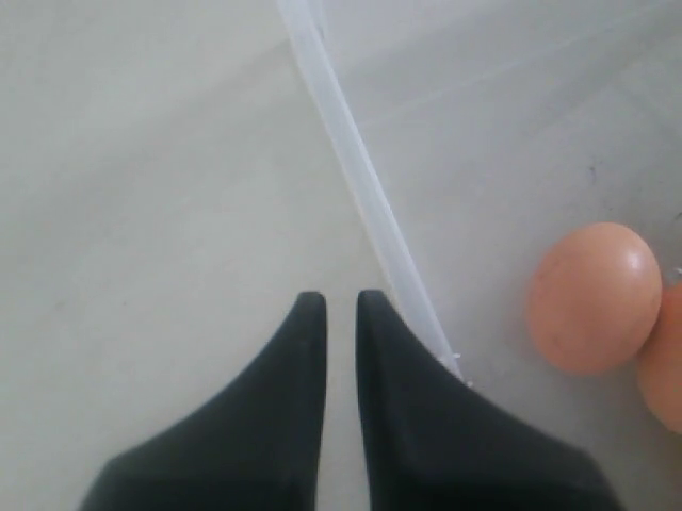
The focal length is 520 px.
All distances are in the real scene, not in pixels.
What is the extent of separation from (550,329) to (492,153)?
0.088 meters

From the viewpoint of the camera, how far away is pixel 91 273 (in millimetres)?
263

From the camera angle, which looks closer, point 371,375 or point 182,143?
point 371,375

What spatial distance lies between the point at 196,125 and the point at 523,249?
0.561 feet

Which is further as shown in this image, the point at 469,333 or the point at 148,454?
the point at 469,333

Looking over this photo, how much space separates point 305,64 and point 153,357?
16.2cm

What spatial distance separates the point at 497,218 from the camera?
0.775ft

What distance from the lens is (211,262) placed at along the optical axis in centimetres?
25.6

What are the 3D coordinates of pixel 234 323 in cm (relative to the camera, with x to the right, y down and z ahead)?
(-4.9, 4.4, 25.0)

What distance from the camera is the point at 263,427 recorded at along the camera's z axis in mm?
68

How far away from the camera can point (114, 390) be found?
25.1cm

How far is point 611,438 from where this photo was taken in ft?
0.700

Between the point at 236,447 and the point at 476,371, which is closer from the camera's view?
the point at 236,447

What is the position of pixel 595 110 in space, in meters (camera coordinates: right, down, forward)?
(0.116, -0.055, 0.240)

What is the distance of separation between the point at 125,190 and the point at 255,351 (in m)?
0.107

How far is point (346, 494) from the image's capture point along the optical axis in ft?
0.754

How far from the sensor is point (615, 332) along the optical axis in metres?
0.183

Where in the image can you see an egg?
[594,296]
